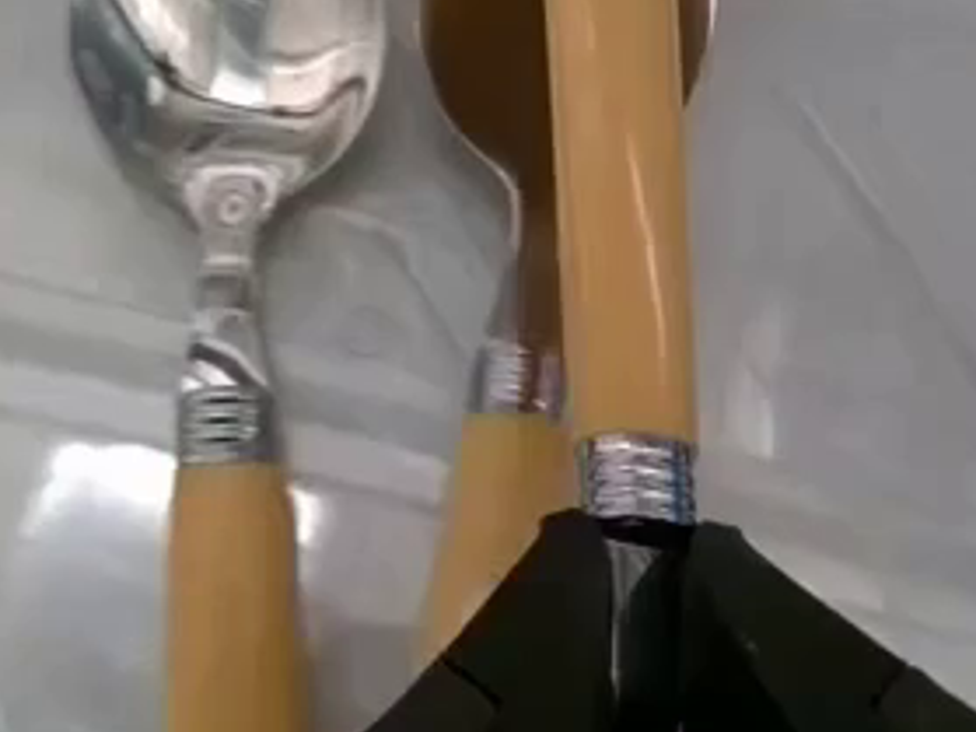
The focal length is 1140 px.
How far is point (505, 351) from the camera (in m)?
0.142
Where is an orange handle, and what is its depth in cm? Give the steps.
Location: (232, 593)
Opposite edges: (169, 628), (299, 628)
Size in the image = 299 - 169 = 130 px
Physical size ≈ 1.4 cm
Distance from the camera = focal length * physical size / size in the image = 1140 * 1.4 / 130 = 12.3 cm
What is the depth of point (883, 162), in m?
0.167
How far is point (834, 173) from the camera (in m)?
0.164
